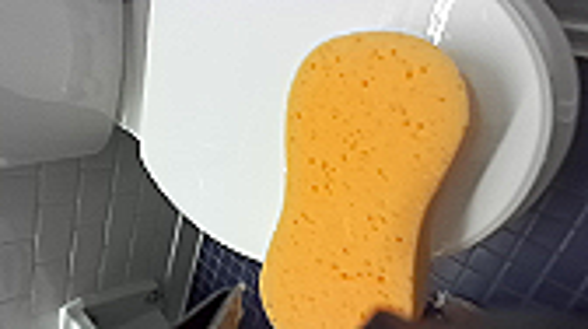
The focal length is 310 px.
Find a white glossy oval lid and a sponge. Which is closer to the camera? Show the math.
White glossy oval lid: at (229, 47), depth ≈ 34.2 cm
Sponge: at (379, 113), depth ≈ 18.1 cm
Compare the depths: 18.1 < 34.2
Closer to the camera: sponge
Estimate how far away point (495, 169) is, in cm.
20.4
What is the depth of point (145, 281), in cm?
97.6
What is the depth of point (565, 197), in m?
0.522
